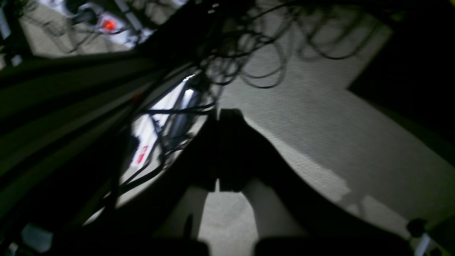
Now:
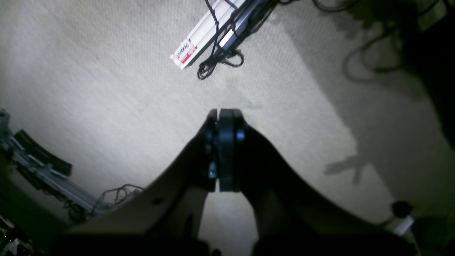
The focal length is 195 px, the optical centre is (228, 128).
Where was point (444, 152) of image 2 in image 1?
[437, 165]
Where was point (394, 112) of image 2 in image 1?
[369, 145]
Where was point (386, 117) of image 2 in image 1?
[364, 151]
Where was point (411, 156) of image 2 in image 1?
[405, 178]
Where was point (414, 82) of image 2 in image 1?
[376, 114]
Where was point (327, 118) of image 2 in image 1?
[305, 167]
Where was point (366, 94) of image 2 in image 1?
[333, 137]
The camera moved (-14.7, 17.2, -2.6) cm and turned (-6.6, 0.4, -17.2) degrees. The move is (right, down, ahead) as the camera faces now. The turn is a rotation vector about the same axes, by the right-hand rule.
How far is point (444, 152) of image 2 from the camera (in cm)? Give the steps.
Same point in image 1: (437, 165)
Lens distortion: too large to triangulate
Depth by eye ≈ 72.3 cm
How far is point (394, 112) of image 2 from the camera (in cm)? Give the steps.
Same point in image 1: (369, 145)
Lens distortion: small
Corrected for the turn = (369, 145) rotated by (6.6, -0.4, 17.2) degrees = (357, 163)
Disparity in y = 163 - 112 = 51 px
Pixels from centre = 163 - 128 = 35 px
Depth = (focal length * move down - pixels from centre * move ahead) / disparity = (195 * 17.2 - 35 * (-2.6)) / 51 = (3354 - (-91)) / 51 = 3445 / 51 = 67.5 cm
